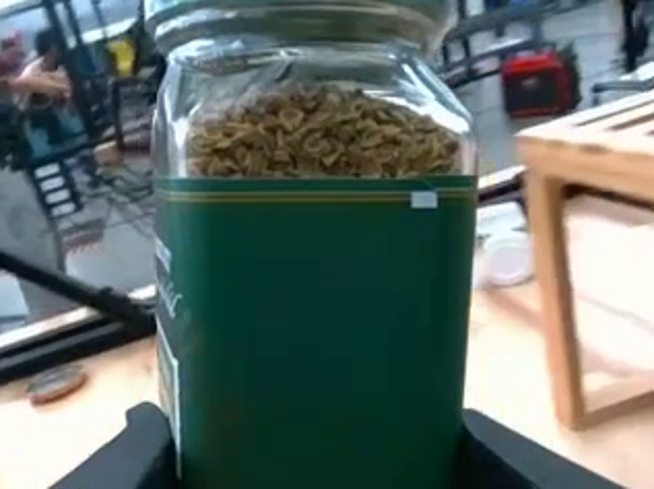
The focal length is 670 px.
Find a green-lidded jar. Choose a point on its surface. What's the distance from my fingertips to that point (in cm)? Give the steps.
Where the fingertips would meet: pixel (316, 443), depth ≈ 10.9 cm
Green-lidded jar: pixel (318, 135), depth ≈ 8.4 cm
Forward = object depth − fingertip depth = 8.4 − 10.9 = -2.5 cm
Right of the fingertips ≈ -0.2 cm
Down from the fingertips ≈ -4.3 cm
Distance = √(forward² + right² + down²) = √((-2.5)² + (-0.2)² + (-4.3)²) = 5.0 cm
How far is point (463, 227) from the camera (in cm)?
8.9
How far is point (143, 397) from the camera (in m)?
0.581
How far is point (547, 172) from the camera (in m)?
0.314
